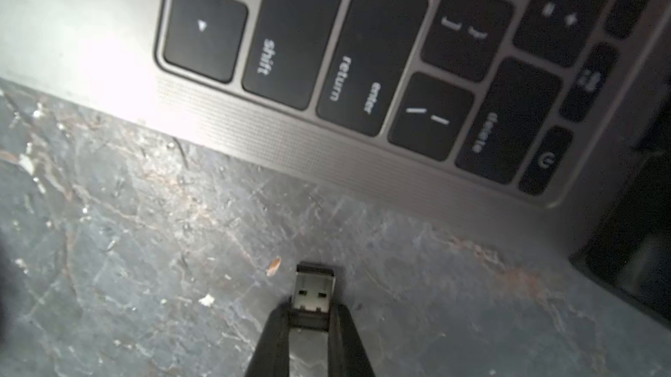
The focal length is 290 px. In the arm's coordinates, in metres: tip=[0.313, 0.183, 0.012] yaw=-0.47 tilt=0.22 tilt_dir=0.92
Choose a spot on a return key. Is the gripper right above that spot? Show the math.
Return key: at (353, 63)
Where the gripper would land: (309, 332)
Gap right in the image ≈ 0.010 m
Gap up in the image ≈ 0.078 m
Image right, in the arm's axes = (cos(yaw), sin(yaw)) = (cos(-0.47), sin(-0.47)) = (0.892, -0.453)
Image up, in the arm's axes = (-sin(yaw), cos(yaw)) = (0.453, 0.892)
Move = gap right * image right + gap up * image up = 0.010 * (0.892, -0.453) + 0.078 * (0.453, 0.892) = (0.044, 0.065) m
New position = tip + move = (0.313, 0.183) + (0.044, 0.065) = (0.357, 0.248) m
Length of the move = sqrt(0.044^2 + 0.065^2) = 0.078 m
Lined up (within 0.02 m)? 0.078 >= 0.02, so no
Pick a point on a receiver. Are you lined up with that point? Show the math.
Receiver: at (314, 293)
Where the gripper would land: (309, 332)
Gap right in the image ≈ 0.002 m
Gap up in the image ≈ 0.013 m
Image right, in the arm's axes = (cos(yaw), sin(yaw)) = (cos(-0.47), sin(-0.47)) = (0.892, -0.453)
Image up, in the arm's axes = (-sin(yaw), cos(yaw)) = (0.453, 0.892)
Move = gap right * image right + gap up * image up = 0.002 * (0.892, -0.453) + 0.013 * (0.453, 0.892) = (0.008, 0.011) m
New position = tip + move = (0.313, 0.183) + (0.008, 0.011) = (0.321, 0.194) m
Length of the move = sqrt(0.008^2 + 0.011^2) = 0.014 m
Lined up (within 0.02 m)? 0.014 < 0.02, so yes
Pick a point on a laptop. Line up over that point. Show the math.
Laptop: at (32, 4)
Where the gripper would land: (309, 332)
Gap right in the image ≈ -0.067 m
Gap up in the image ≈ 0.090 m
Image right, in the arm's axes = (cos(yaw), sin(yaw)) = (cos(-0.47), sin(-0.47)) = (0.892, -0.453)
Image up, in the arm's axes = (-sin(yaw), cos(yaw)) = (0.453, 0.892)
Move = gap right * image right + gap up * image up = -0.067 * (0.892, -0.453) + 0.090 * (0.453, 0.892) = (-0.019, 0.111) m
New position = tip + move = (0.313, 0.183) + (-0.019, 0.111) = (0.294, 0.294) m
Length of the move = sqrt((-0.019)^2 + 0.111^2) = 0.113 m
Lined up before the move (within 0.02 m)? 0.113 >= 0.02, so no
